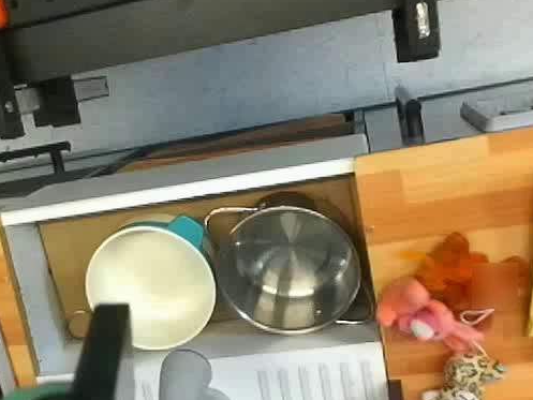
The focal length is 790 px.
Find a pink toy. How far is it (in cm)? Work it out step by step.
Pixel: (422, 319)
Opposite edges: (383, 289), (459, 352)
Apparent span = sqrt((459 - 383)^2 + (352 - 289)^2) = 99 px
Physical span ≈ 7.9 cm
Distance from the camera = focal length * physical span / apparent span = 790 * 7.9 / 99 = 63.0 cm
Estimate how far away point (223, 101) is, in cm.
124.0
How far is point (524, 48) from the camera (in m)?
1.149
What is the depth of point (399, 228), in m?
0.657
